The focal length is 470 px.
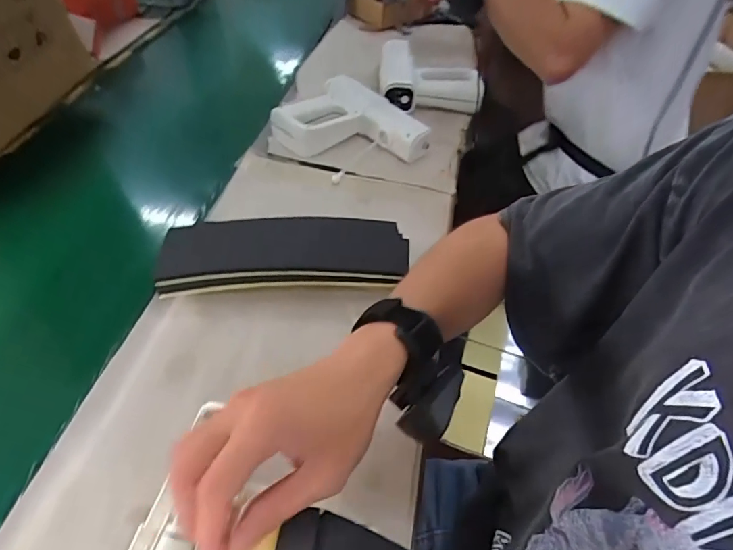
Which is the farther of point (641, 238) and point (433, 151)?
point (433, 151)

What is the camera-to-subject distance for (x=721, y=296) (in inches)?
9.61

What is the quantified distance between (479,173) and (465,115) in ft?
0.835

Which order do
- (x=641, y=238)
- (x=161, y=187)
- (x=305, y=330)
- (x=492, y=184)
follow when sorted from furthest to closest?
(x=161, y=187), (x=492, y=184), (x=305, y=330), (x=641, y=238)

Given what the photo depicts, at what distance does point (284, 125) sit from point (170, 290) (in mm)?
343

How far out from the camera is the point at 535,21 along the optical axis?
0.996 meters

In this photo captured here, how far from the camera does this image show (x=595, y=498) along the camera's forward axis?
32.7 centimetres

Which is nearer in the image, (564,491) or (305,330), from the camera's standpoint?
(564,491)

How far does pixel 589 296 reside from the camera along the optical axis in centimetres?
35.3

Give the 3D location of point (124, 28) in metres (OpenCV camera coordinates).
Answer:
(-0.604, -0.615, 1.129)

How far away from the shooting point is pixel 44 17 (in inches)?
28.40

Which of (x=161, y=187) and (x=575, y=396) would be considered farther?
(x=161, y=187)

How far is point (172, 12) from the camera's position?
1.093 metres

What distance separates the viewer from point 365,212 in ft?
2.059

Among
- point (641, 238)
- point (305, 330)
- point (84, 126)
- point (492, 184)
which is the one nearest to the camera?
point (641, 238)

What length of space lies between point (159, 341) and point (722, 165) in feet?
1.669

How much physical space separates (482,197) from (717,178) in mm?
917

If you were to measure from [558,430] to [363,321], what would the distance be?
227mm

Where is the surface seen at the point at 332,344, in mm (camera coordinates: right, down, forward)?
(-41, 82, 544)

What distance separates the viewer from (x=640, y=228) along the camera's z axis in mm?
310

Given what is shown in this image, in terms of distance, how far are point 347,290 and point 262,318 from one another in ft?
0.350

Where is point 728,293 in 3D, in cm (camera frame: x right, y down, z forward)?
(17.8, 0.9, 24.1)

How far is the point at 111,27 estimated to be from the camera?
111.9 cm
